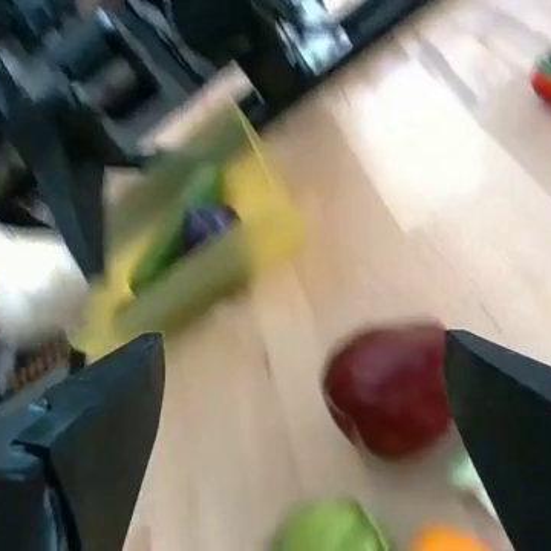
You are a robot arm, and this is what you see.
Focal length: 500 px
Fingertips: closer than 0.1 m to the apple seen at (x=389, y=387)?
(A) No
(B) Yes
A
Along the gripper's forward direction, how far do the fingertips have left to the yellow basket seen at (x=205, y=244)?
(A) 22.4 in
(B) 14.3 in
B
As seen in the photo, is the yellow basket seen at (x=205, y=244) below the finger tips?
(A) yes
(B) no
B
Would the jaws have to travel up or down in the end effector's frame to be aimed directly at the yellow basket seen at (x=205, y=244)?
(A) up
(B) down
B
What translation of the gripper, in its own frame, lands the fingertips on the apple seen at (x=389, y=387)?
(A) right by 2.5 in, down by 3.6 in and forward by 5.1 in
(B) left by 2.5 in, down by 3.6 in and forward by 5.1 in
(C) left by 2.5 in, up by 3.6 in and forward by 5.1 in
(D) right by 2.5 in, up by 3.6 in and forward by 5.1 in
A
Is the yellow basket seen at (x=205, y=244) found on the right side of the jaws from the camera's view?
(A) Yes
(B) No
B
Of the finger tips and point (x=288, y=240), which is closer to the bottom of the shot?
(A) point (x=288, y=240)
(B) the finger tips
B
